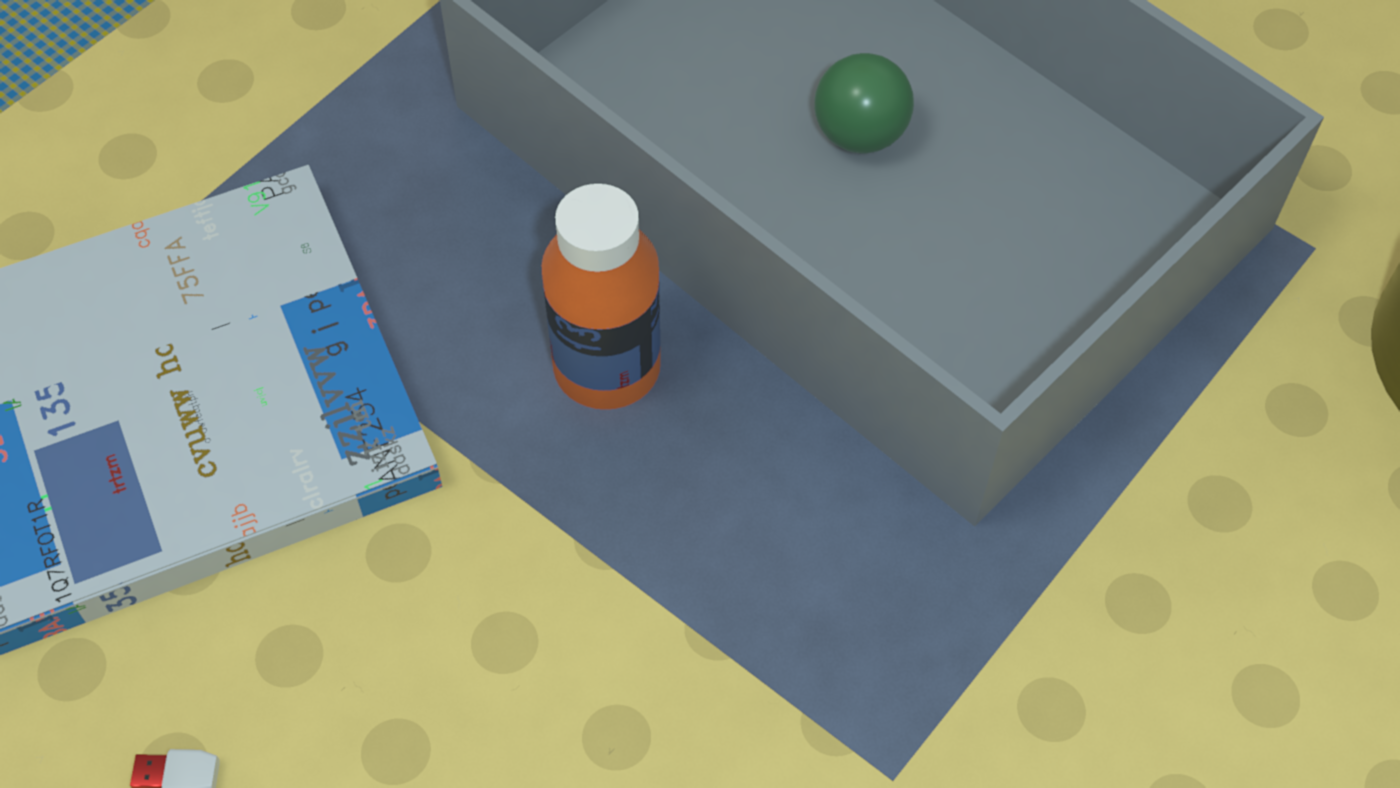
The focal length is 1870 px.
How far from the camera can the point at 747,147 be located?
2.695 ft

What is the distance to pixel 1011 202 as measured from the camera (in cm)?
80.7

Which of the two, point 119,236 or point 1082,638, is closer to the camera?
point 1082,638

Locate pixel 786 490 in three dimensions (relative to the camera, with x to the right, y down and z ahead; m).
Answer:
(0.034, 0.038, 0.738)

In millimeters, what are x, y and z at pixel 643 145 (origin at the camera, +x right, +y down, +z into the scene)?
(-22, -97, 731)

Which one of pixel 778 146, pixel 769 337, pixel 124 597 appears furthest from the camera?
pixel 778 146

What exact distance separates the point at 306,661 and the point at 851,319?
24.0cm

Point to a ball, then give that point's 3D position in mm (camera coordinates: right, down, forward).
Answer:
(864,103), at (69, -122, 786)

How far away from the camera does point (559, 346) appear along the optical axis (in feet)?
2.393

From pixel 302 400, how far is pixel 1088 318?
32.2 centimetres

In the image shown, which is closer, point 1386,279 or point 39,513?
point 39,513

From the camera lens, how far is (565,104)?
75.4 cm

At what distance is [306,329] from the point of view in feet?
2.473

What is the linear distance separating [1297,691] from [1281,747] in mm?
24

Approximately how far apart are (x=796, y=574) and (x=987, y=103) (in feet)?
0.812

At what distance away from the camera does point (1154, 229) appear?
2.626 feet

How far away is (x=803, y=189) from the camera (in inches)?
31.89

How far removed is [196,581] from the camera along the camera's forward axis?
71.6 cm
